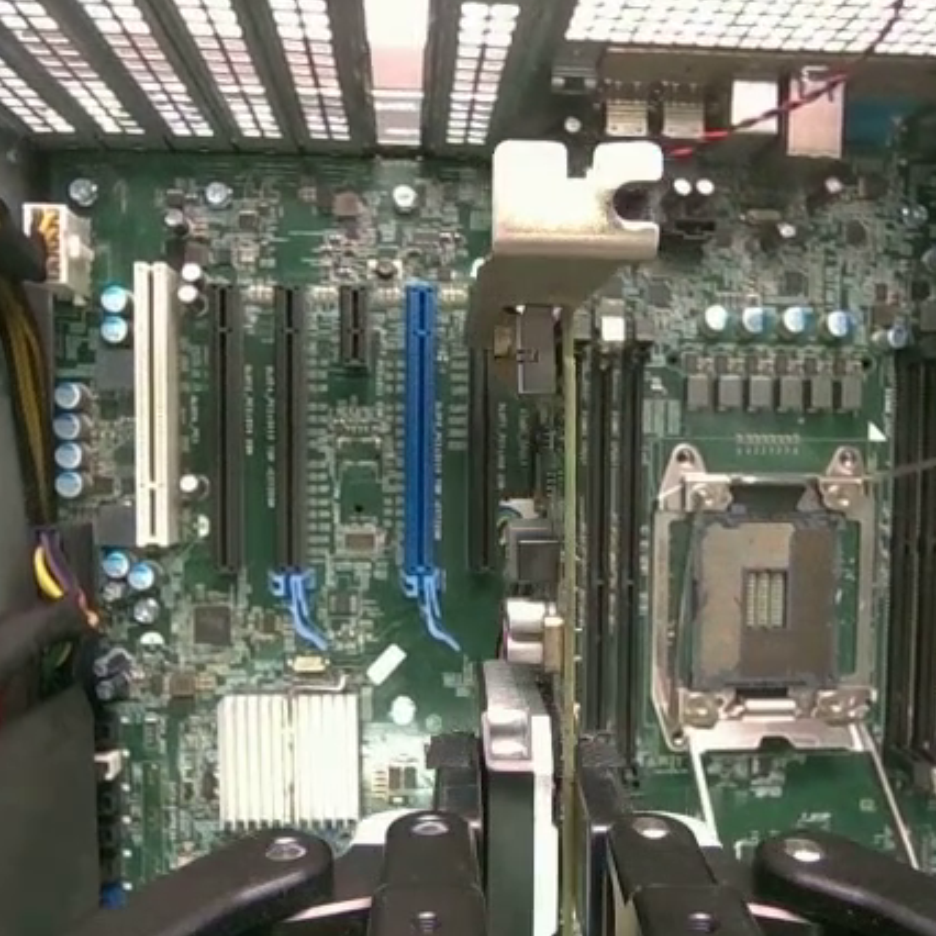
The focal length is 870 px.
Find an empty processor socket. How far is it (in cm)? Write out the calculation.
Position in the image: (763, 598)
Edges: (757, 749), (766, 472)
Size in pixels = √((766 - 757)² + (749 - 472)²) = 277 px
Real size ≈ 9.0 cm
Depth = focal length × real size / size in pixels = 870 × 9.0 / 277 = 28.3 cm
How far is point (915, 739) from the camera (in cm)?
29.3
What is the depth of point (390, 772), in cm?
28.2
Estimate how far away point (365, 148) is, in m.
0.27
